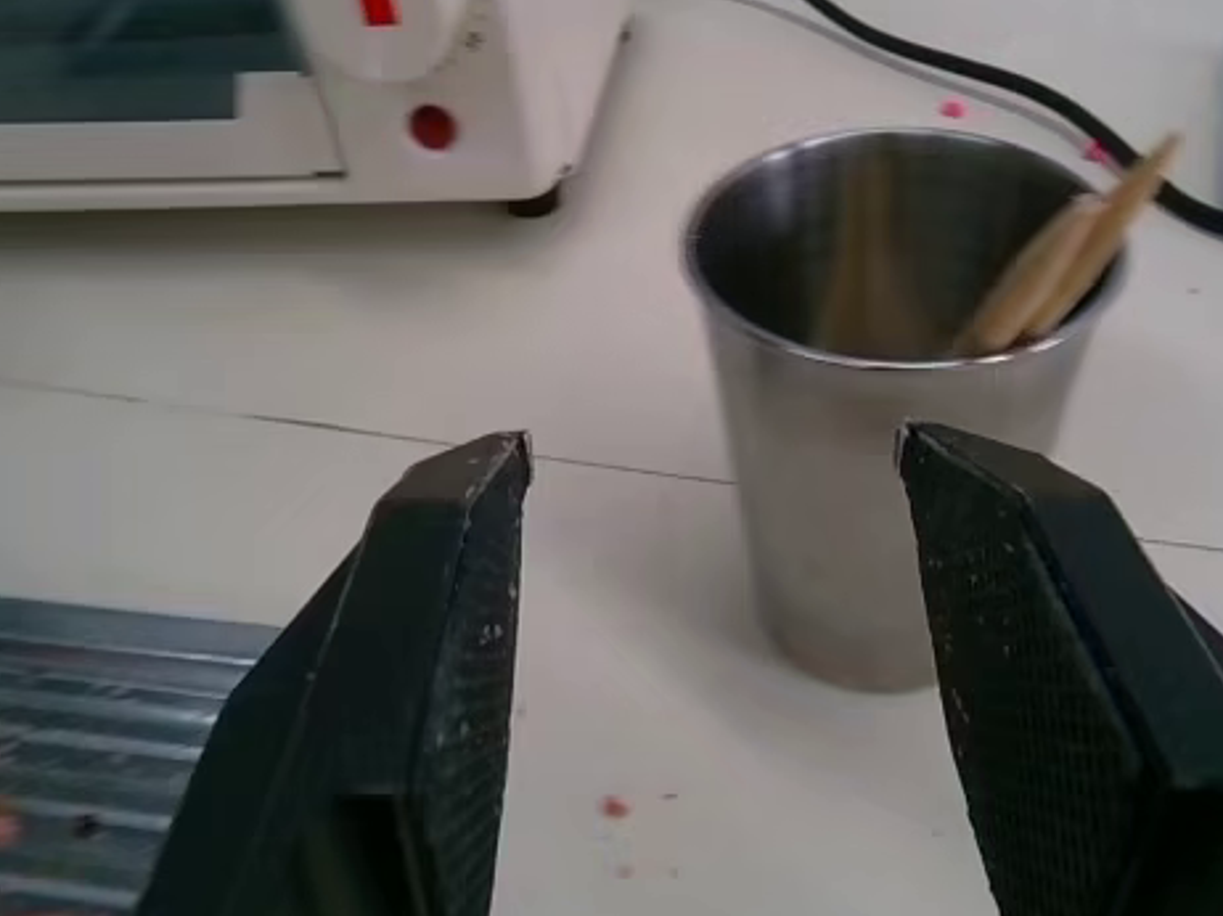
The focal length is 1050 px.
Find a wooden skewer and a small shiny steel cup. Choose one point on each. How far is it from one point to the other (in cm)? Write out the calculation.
Wooden skewer: at (1039, 266), depth ≈ 15.5 cm
Small shiny steel cup: at (816, 414), depth ≈ 15.3 cm
Difference in the image plane ≈ 4.0 cm
Depth difference = 15.5 - 15.3 = 0.2 cm
Distance = sqrt(difference in the image plane^2 + depth difference^2) = sqrt(4.0^2 + 0.2^2) = 4.0 cm
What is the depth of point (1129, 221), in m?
0.147
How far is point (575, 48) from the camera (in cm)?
29.9
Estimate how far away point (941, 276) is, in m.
0.187
